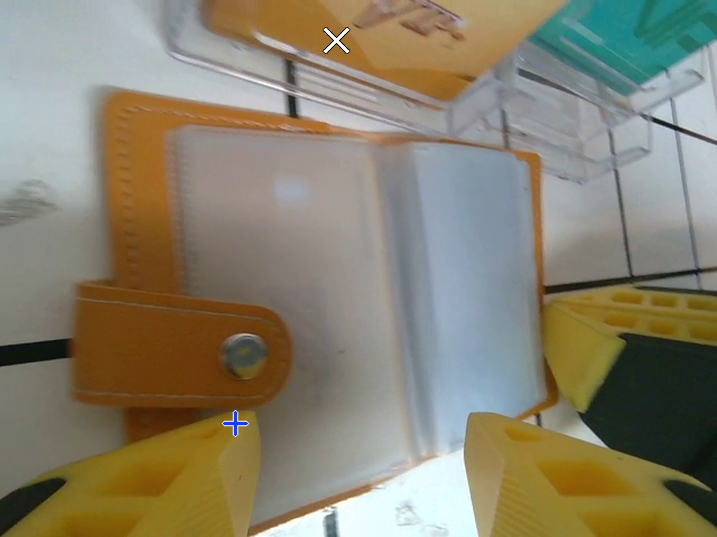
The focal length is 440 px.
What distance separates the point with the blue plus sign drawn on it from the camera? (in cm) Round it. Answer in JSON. {"estimate_cm": 8}
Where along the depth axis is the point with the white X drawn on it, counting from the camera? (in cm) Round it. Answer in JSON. {"estimate_cm": 12}
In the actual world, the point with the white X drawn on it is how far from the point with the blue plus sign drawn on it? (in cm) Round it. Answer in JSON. {"estimate_cm": 10}
